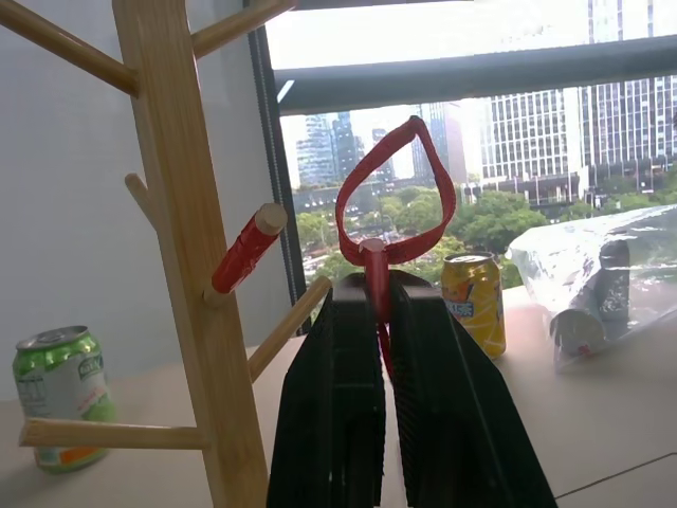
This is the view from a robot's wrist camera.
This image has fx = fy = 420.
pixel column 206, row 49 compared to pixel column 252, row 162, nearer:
pixel column 206, row 49
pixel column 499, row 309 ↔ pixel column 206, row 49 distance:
0.353 m
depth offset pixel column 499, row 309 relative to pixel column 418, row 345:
0.345 m
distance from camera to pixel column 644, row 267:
0.441 m
